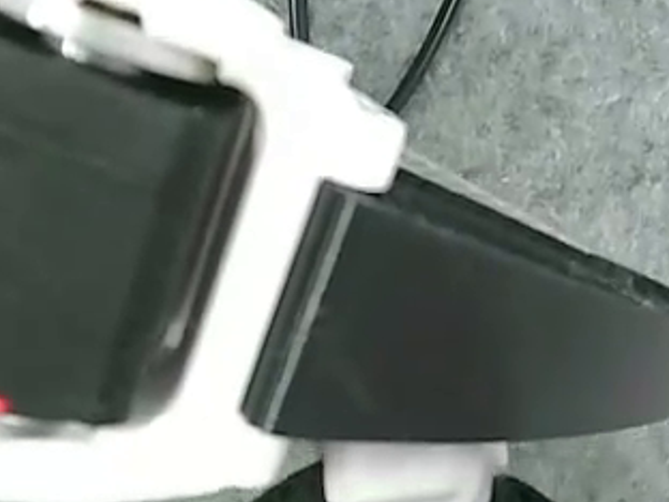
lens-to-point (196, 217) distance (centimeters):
9
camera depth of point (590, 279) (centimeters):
12
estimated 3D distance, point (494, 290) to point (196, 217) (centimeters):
3
